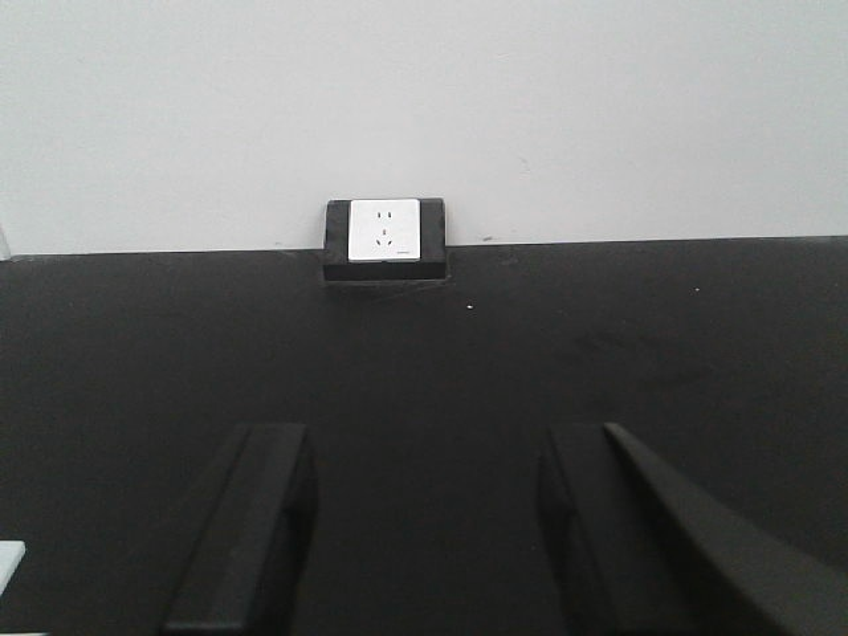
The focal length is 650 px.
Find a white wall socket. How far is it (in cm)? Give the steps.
Position in the image: (384, 228)
Edges: (349, 231), (419, 229)
Apparent span = √((419 - 349)² + (231 - 229)²) = 70 px
Physical span ≈ 8.4 cm
Distance from the camera = focal length × physical span / apparent span = 650 × 8.4 / 70 = 78.0 cm
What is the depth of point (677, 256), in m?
0.807
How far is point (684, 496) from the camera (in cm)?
9.0
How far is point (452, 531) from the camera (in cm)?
46.8
